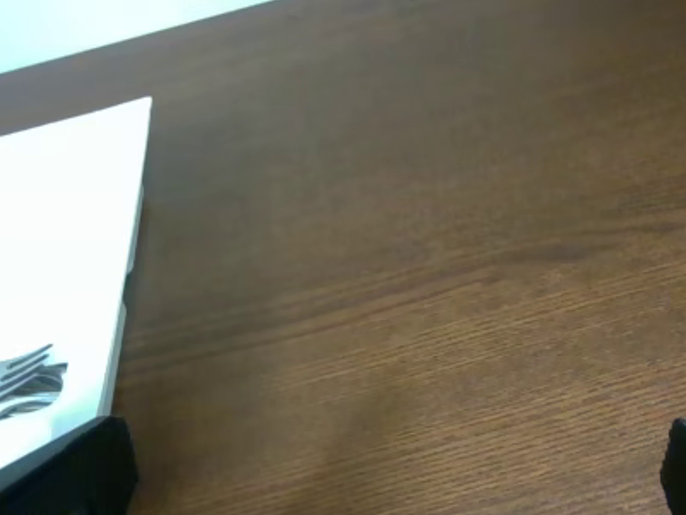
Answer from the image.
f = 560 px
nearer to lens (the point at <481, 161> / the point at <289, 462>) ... point at <289, 462>
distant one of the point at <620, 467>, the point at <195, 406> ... point at <195, 406>
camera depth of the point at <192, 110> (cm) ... 45
